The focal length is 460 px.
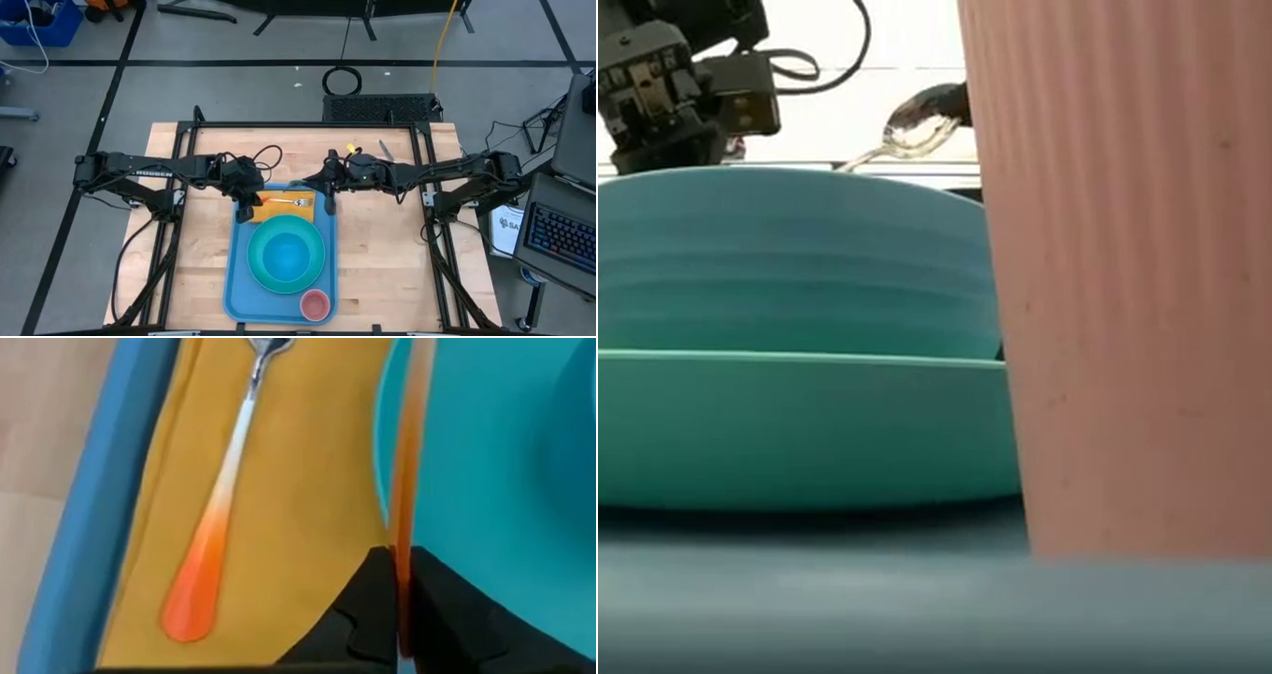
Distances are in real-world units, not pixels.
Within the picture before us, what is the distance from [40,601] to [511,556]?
0.662 ft

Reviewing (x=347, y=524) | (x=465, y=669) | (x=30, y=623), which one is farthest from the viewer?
(x=347, y=524)

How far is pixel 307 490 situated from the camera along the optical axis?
8.45 inches

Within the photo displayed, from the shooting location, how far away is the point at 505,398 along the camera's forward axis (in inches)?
9.20

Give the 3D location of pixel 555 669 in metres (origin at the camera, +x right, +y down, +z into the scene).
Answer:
(0.022, 0.014, 0.038)

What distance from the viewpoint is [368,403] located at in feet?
0.74

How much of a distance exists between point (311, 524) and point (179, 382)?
0.291ft

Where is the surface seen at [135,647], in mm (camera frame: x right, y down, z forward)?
(-61, 54, 187)

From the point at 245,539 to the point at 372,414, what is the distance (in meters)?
0.09

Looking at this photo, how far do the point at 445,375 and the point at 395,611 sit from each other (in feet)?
0.61

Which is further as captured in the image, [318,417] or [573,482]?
[318,417]

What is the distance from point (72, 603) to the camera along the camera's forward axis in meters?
0.19

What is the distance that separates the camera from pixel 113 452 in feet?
0.66

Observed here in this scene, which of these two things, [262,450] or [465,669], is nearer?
[465,669]

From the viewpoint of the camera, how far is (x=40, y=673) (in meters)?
0.18

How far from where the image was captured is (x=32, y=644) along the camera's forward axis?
0.18 metres

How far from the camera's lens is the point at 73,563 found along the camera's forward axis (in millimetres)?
187

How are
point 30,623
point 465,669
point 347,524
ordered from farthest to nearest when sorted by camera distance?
point 347,524, point 30,623, point 465,669

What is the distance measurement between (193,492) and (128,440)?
0.114 feet

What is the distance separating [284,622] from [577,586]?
0.15 metres

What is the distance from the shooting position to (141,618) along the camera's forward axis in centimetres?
19.2

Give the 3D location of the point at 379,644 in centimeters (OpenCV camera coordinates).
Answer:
(1.1, 1.9, 6.3)
